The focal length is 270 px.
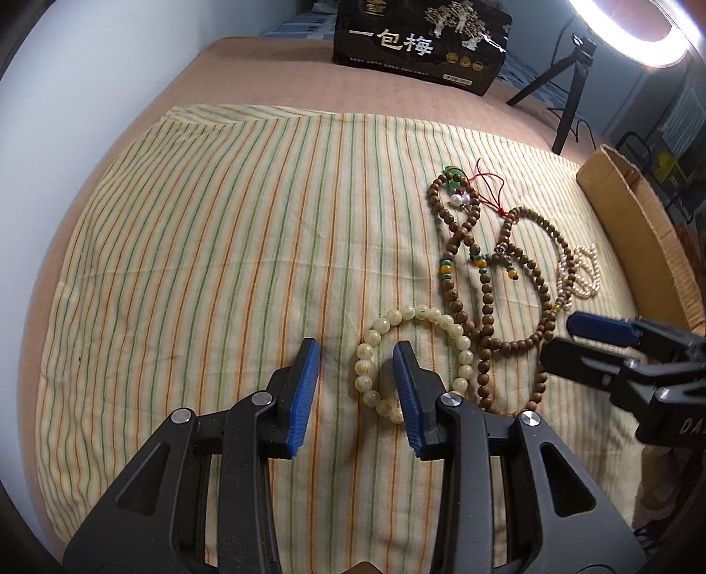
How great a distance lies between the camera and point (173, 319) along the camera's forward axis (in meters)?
0.11

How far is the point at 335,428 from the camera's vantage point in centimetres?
10.5

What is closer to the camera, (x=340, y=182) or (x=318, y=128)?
(x=340, y=182)

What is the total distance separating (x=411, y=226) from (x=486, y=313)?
0.07 metres

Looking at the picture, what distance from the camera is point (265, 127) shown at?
18.3 centimetres

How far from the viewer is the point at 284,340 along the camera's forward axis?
119 millimetres

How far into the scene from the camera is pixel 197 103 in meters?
0.20

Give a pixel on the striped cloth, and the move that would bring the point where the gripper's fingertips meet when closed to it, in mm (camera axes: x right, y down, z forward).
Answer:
(220, 265), offset (-69, -42, -1)

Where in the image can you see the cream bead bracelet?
[465, 357]

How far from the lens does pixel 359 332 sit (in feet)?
0.41

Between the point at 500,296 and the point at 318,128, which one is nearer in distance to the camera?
the point at 500,296

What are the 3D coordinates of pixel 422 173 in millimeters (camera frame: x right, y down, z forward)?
(50, -77, 184)

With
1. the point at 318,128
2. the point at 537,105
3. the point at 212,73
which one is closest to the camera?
the point at 318,128

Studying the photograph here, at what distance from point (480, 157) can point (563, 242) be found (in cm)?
10.3

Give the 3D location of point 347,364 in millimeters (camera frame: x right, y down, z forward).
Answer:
(-3, 39, 118)

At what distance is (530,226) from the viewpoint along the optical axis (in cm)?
17.8

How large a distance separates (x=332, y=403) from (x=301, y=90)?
27.6 centimetres

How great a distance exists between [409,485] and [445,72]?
0.43 metres

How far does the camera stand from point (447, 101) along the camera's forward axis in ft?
0.86
